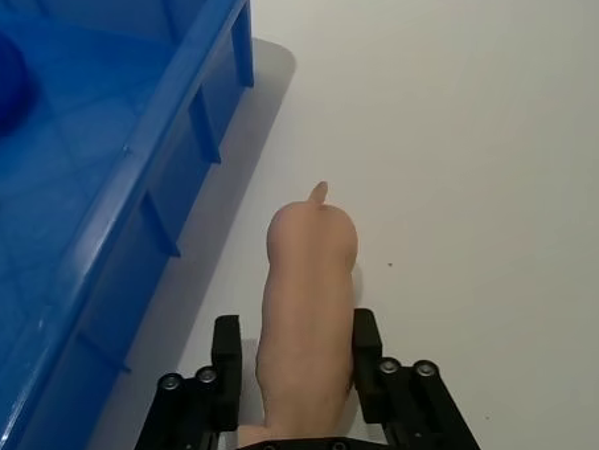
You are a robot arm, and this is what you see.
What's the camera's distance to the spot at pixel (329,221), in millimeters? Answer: Approximately 174 millimeters
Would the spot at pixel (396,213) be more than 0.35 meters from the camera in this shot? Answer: No
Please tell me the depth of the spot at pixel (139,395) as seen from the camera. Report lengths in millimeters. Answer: Approximately 189 millimeters
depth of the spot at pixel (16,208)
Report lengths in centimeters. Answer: Approximately 21.6 centimeters
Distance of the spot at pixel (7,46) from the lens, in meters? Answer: Approximately 0.225 meters
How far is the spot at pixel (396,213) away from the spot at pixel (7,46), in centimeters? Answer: Approximately 18.9 centimeters
